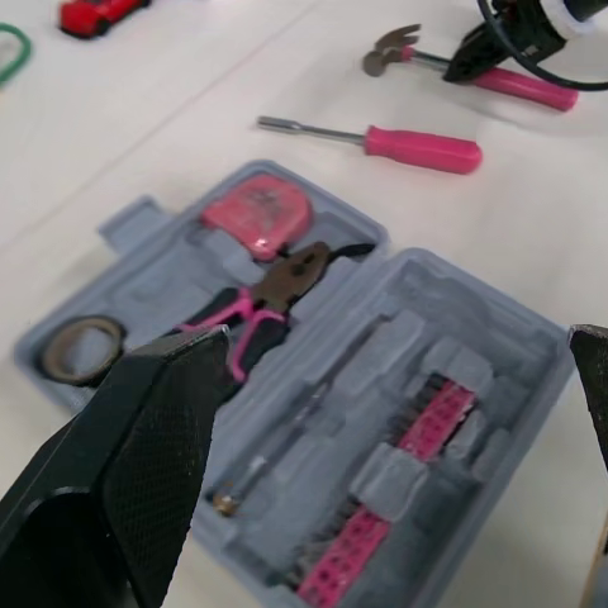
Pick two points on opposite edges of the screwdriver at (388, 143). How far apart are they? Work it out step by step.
True size: about 17.7 cm
Edges: (257, 120), (480, 160)
Size in the image = sqrt((480 - 257)^2 + (160 - 120)^2) = 227 px
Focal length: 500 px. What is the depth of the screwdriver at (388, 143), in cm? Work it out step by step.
Distance = focal length * true size / size in the image = 500 * 17.7 / 227 = 39.0 cm
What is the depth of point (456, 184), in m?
0.373
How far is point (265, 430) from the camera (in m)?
0.250
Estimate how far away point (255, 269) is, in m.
0.306
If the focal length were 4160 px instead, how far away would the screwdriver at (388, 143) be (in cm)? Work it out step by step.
Distance = focal length * true size / size in the image = 4160 * 17.7 / 227 = 324.4 cm
